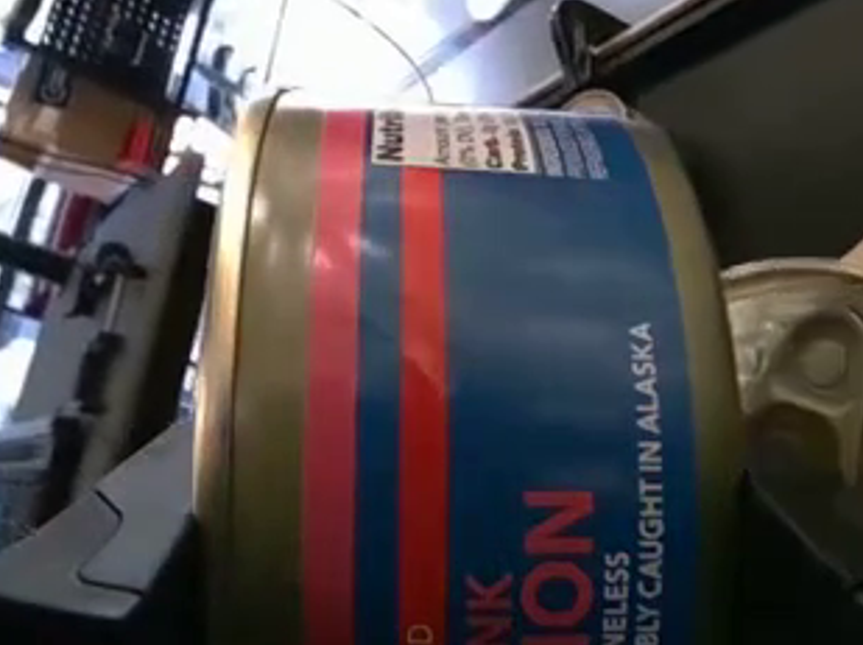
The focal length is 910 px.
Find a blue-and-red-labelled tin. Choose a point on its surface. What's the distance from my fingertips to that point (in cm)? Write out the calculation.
Where the fingertips would meet: pixel (454, 412), depth ~ 10.9 cm
Blue-and-red-labelled tin: pixel (470, 397), depth ~ 7.5 cm
Ahead = object depth - fingertip depth = 7.5 - 10.9 = -3.4 cm
Right of the fingertips ~ -0.2 cm
Down from the fingertips ~ -0.7 cm
Straight-line distance = sqrt(ahead**2 + right**2 + down**2) = sqrt((-3.4)**2 + (-0.2)**2 + (-0.7)**2) = 3.5 cm
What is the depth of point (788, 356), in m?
0.142
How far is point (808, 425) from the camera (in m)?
0.137
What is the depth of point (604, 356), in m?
0.078
